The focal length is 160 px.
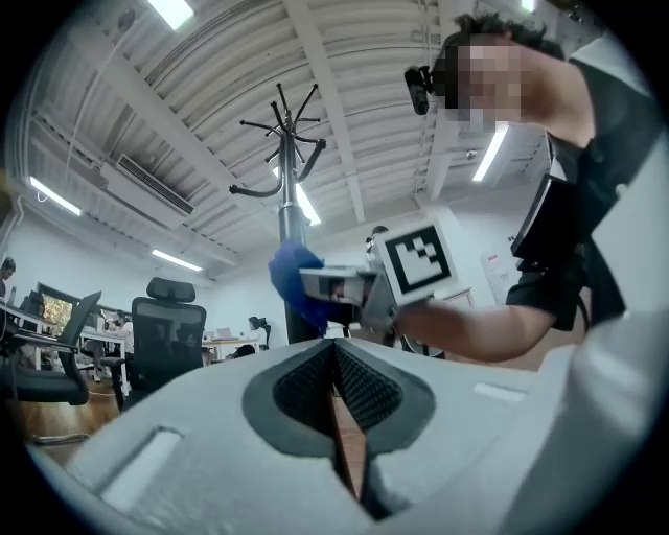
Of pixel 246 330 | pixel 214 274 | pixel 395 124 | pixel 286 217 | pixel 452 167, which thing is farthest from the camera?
pixel 214 274

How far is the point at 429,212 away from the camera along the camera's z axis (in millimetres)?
2932

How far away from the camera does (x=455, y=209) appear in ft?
9.60

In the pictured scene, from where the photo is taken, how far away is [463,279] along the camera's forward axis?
7.903 feet

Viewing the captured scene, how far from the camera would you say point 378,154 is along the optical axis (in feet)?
7.19

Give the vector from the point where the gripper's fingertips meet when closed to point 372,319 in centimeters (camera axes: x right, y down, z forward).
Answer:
(3.2, 0.4, 4.4)

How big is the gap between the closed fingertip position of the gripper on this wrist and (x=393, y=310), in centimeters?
6.2

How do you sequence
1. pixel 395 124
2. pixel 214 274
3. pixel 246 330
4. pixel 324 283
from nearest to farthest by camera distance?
pixel 324 283 → pixel 395 124 → pixel 246 330 → pixel 214 274

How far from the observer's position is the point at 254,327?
2909mm

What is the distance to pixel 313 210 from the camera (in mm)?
2352

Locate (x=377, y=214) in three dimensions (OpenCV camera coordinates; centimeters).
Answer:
(98.5, -108.3, 338.1)

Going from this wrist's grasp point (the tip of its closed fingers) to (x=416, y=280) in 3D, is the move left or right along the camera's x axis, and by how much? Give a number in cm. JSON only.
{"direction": "right", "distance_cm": 6.7}

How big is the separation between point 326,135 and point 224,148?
4.737 feet

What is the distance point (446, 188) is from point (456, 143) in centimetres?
146.9

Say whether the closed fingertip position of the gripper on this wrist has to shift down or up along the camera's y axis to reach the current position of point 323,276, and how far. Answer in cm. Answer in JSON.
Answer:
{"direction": "up", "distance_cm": 3.9}

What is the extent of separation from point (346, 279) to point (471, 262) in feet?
11.49

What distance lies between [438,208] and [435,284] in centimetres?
371.2

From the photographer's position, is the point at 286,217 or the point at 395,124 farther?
the point at 395,124

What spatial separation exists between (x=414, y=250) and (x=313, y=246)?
11.385 feet

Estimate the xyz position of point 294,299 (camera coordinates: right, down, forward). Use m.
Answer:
(-0.047, 0.043, 0.181)

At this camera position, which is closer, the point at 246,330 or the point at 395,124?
the point at 395,124

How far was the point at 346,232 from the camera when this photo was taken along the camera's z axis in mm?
3443

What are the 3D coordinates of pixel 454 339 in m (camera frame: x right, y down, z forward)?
(0.156, 0.099, 0.164)

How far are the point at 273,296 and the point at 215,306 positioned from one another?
6.938ft

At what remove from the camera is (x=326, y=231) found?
3557 mm

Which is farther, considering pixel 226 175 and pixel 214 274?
pixel 214 274

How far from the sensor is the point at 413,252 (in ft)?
0.45
